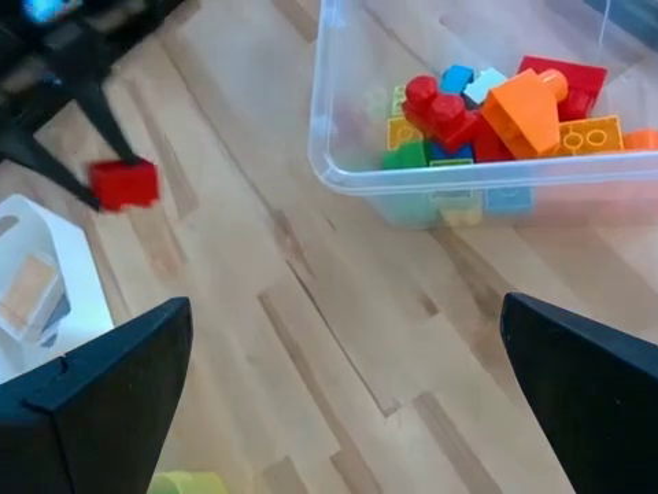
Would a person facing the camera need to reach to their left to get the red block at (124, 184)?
no
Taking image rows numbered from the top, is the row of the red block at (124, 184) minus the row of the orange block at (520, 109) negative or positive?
positive
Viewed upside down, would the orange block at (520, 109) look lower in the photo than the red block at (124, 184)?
yes
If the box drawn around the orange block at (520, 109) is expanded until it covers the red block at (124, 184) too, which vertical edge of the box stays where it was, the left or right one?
right
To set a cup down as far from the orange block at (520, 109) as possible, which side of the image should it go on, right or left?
left
